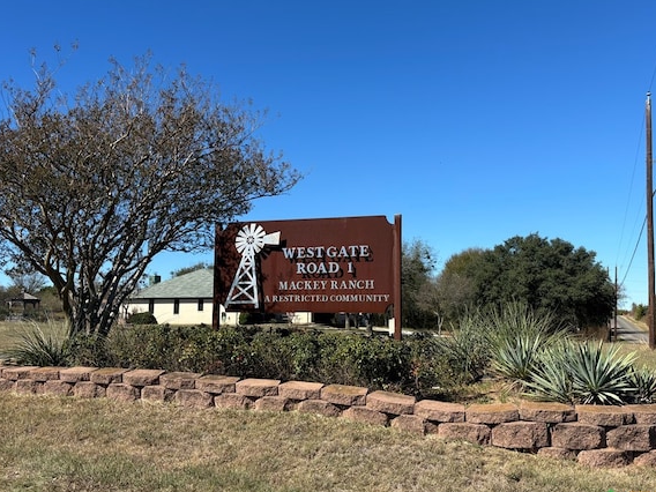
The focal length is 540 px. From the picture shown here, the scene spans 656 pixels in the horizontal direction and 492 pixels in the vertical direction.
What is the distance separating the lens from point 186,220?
10038mm

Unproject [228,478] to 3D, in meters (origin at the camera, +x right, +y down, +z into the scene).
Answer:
(-0.83, 1.92, 4.51)

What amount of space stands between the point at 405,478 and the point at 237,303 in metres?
5.15

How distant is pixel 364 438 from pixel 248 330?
321 cm

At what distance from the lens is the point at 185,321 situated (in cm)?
4379

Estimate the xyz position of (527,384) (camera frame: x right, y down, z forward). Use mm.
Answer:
(2184, 1514, 5925)

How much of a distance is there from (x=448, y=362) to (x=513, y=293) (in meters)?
30.3

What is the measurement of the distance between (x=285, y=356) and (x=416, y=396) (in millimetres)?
1682

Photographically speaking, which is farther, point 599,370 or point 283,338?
point 283,338

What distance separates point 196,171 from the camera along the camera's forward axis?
385 inches

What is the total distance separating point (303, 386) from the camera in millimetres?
6191

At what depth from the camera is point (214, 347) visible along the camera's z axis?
23.4 feet

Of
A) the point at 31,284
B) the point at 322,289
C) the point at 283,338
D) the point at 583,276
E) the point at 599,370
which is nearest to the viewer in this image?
the point at 599,370

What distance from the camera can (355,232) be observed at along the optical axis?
8.40m

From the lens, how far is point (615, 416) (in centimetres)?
497

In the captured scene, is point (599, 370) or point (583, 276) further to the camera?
point (583, 276)

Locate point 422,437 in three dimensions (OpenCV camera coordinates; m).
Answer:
(0.93, 1.88, 5.34)

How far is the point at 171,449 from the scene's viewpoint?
5.30m

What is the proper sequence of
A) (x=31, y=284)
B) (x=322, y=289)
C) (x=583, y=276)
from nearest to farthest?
(x=322, y=289)
(x=31, y=284)
(x=583, y=276)

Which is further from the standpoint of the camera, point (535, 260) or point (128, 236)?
point (535, 260)

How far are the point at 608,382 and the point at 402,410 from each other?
2147 mm

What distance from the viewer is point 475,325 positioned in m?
8.31

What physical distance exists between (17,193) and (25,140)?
886 millimetres
